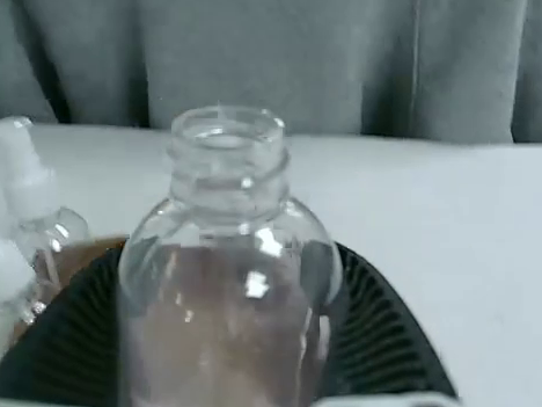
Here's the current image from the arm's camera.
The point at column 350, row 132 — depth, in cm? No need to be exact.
approx. 46 cm
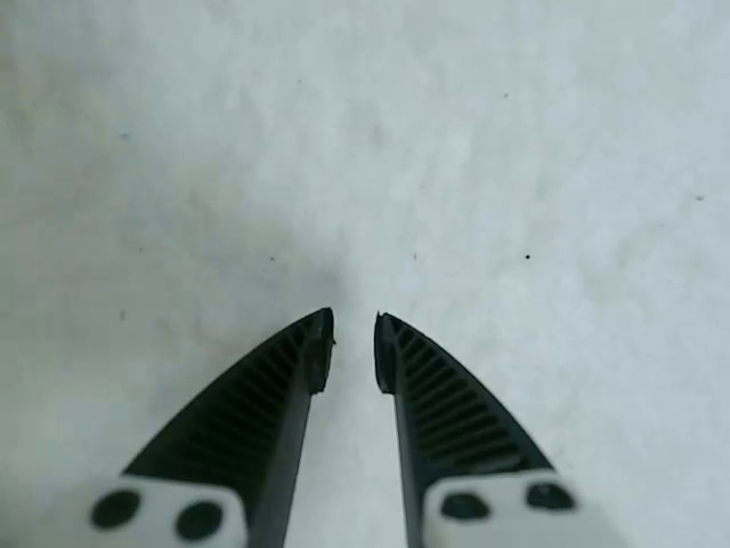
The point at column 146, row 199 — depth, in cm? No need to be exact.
approx. 16 cm
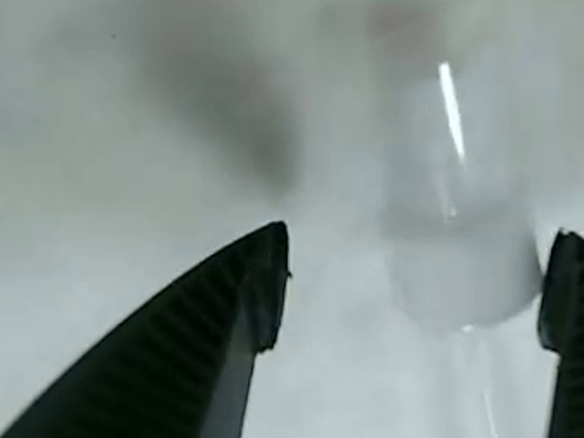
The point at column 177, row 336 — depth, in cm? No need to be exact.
approx. 11 cm
